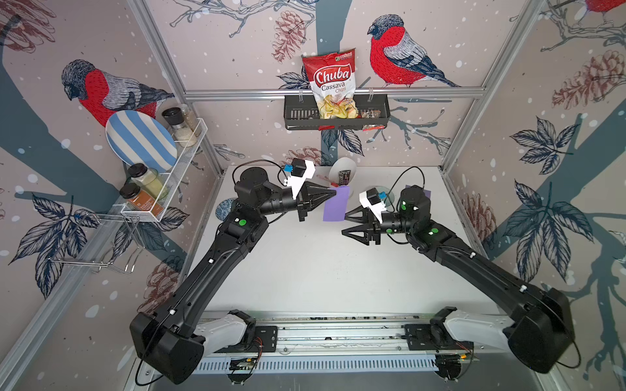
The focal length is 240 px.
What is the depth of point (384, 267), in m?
0.91
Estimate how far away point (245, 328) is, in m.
0.64
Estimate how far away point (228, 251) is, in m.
0.47
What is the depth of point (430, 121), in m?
1.11
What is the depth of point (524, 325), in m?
0.40
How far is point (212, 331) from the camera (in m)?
0.52
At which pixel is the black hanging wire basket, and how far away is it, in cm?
(301, 111), 96.1 cm
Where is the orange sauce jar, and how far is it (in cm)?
(143, 200), 63.0 cm
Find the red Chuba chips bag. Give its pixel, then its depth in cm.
(332, 77), 81.5 cm
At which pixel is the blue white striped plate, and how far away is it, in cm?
(148, 143), 74.3 cm
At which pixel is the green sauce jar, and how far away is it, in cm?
(149, 180), 65.8 cm
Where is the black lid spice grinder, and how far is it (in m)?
(173, 117), 0.796 m
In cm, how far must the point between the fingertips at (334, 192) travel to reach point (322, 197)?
3.3
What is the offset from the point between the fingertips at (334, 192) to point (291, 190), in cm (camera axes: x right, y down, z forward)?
-10.4, -0.6, -3.0
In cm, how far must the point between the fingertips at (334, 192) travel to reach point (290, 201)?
11.6
